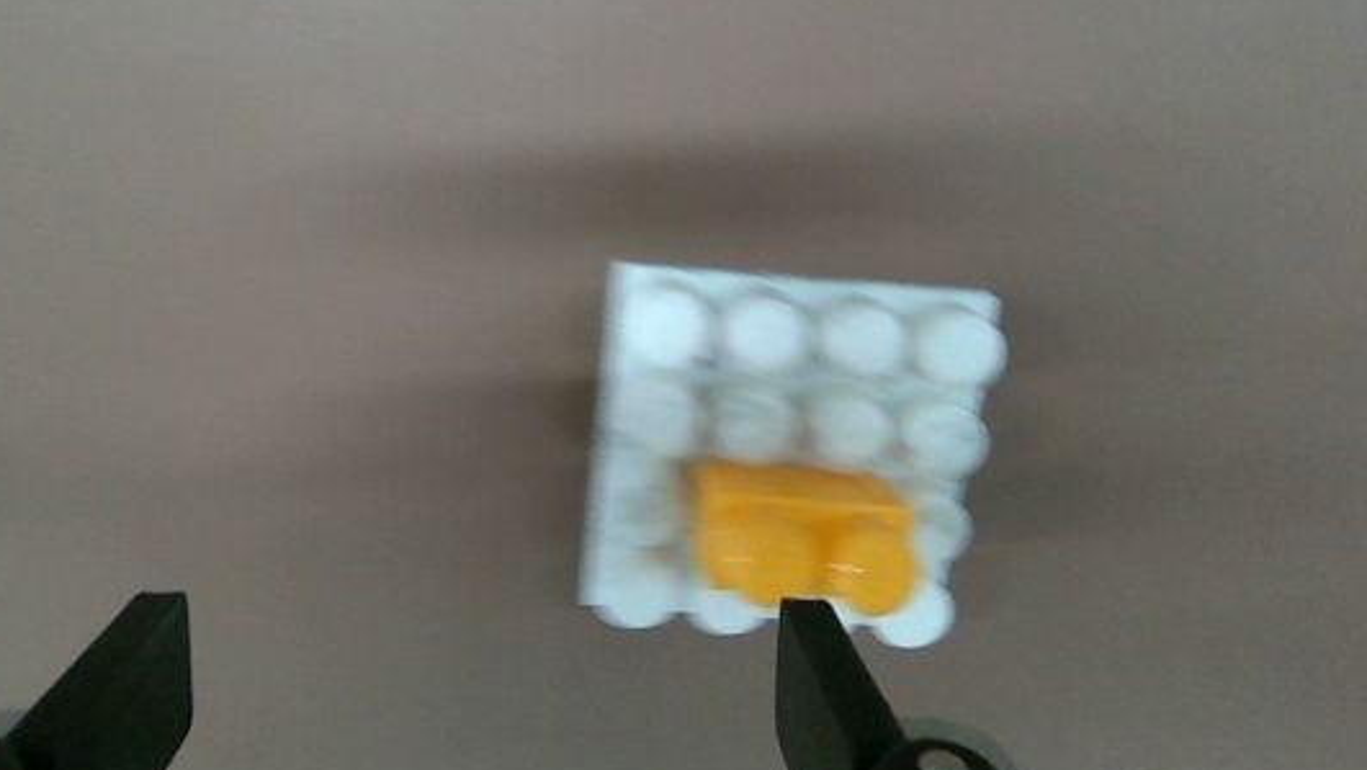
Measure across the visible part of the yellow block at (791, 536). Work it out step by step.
True span ~ 6.4 cm
Opposite edges: (696, 529), (909, 546)
Apparent span = sqrt((909 - 696)**2 + (546 - 529)**2) = 214 px
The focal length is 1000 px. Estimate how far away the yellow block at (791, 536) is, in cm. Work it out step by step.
Depth = focal length * true span / apparent span = 1000 * 6.4 / 214 = 29.9 cm
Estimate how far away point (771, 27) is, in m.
0.320
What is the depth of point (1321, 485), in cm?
35.5
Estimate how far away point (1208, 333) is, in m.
0.343
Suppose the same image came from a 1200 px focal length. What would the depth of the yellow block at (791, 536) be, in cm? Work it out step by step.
Depth = focal length * true span / apparent span = 1200 * 6.4 / 214 = 35.9 cm
